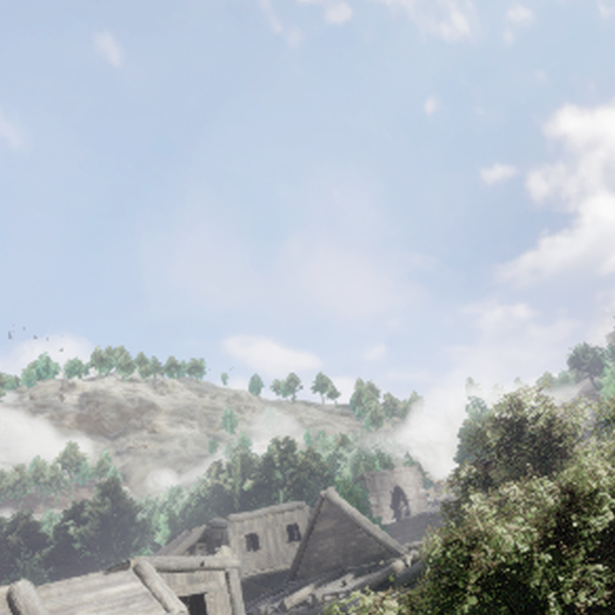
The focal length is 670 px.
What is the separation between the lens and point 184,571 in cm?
1797

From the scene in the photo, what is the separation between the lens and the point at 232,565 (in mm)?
18457

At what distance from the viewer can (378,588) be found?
80.4ft

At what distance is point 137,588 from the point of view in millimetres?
16416

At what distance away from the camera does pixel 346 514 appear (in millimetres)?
26563

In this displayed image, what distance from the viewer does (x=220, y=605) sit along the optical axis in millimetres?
17997

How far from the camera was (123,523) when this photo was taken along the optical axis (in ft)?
250

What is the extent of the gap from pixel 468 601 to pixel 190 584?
1062 centimetres

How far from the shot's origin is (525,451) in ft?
59.6

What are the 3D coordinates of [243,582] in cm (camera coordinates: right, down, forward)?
(-264, 1410, 3636)

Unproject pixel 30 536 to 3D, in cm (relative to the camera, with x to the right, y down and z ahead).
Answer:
(-3009, 2661, 8799)

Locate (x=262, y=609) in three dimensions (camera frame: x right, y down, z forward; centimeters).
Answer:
(-127, 1160, 2708)

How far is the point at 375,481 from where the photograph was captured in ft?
193
